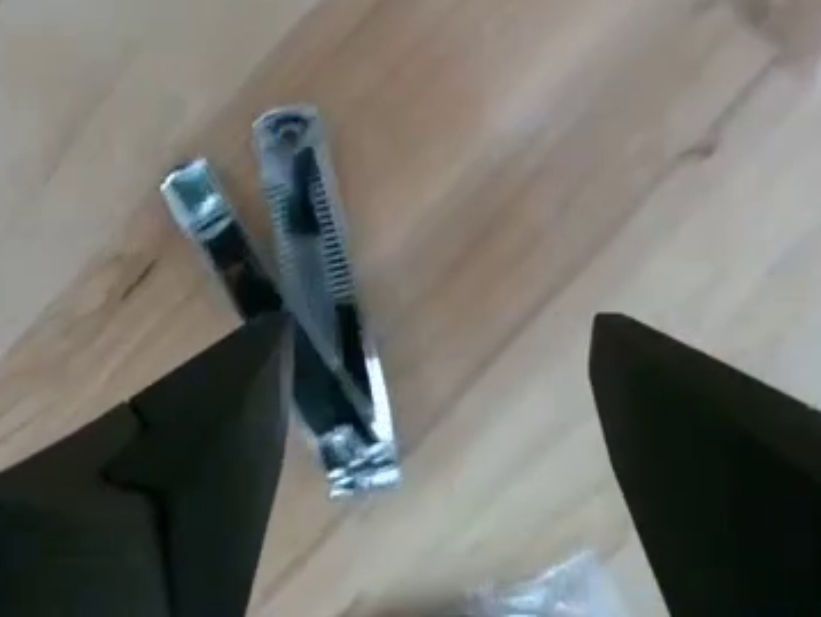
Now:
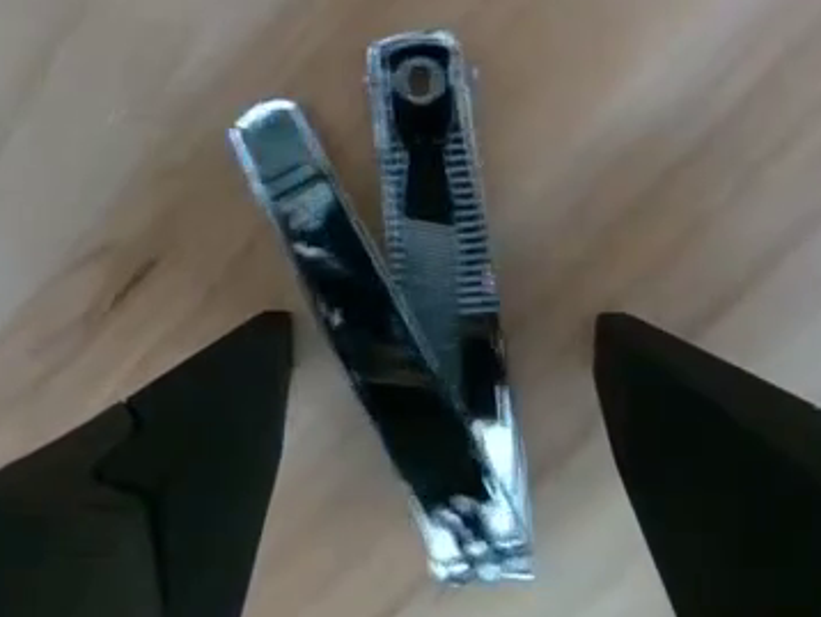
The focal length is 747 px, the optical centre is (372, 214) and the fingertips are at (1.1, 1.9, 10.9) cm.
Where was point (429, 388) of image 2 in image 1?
[316, 355]
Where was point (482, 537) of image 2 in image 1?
[360, 456]
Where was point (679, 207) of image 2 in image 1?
[524, 219]
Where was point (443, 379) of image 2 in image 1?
[326, 349]
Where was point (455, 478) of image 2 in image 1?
[337, 415]
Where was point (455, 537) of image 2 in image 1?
[340, 457]
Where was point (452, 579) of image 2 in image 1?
[339, 486]
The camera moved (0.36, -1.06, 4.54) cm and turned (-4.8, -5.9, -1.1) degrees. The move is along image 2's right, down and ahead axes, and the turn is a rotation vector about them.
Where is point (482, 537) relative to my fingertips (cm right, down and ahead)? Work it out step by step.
Match in image 1: (360, 456)
Lens distortion: small
With the camera's turn undone = (360, 456) rotated by (4.8, 5.9, 1.1) degrees = (433, 390)
Parallax in y = 390 − 537 = -147 px
Pixels from centre = 390 − 214 = 176 px
Depth = (focal length × move down − pixels from centre × move ahead) / parallax = (747 × (-1.06) − 176 × 4.54) / (-147) = (-791.82 − 799.04) / (-147) = -1590.86 / (-147) = 10.8 cm
Right of the camera = (x − centre x) × depth / focal length = (482 − 372) × 10.8 / 747 = 1.6 cm
Down from the camera = (y − centre y) × depth / focal length = (537 − 214) × 10.8 / 747 = 4.7 cm
Offset = (right, down, depth) − fingertips = (1.6, 4.7, 10.8) − (1.1, 1.9, 10.9) = (0.5, 2.8, -0.1) cm
Between the fingers? no
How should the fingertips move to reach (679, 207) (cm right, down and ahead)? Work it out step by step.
Match in image 1: (524, 219)
Lens distortion: small
With the camera's turn undone = (524, 219) rotated by (4.8, 5.9, 1.1) degrees = (607, 159)
Parallax in x = 607 − 679 = -72 px
Pixels from centre = 607 − 372 = 235 px
Depth = (focal length × move right − pixels from centre × move ahead) / parallax = (747 × 0.36 − 235 × 4.54) / (-72) = (268.92 − 1066.9) / (-72) = -797.98 / (-72) = 11.1 cm
Right of the camera = (x − centre x) × depth / focal length = (679 − 372) × 11.1 / 747 = 4.6 cm
Down from the camera = (y − centre y) × depth / focal length = (207 − 214) × 11.1 / 747 = -0.1 cm
Offset = (right, down, depth) − fingertips = (4.6, -0.1, 11.1) − (1.1, 1.9, 10.9) = (3.5, -2.0, 0.2) cm
Between the fingers? maybe
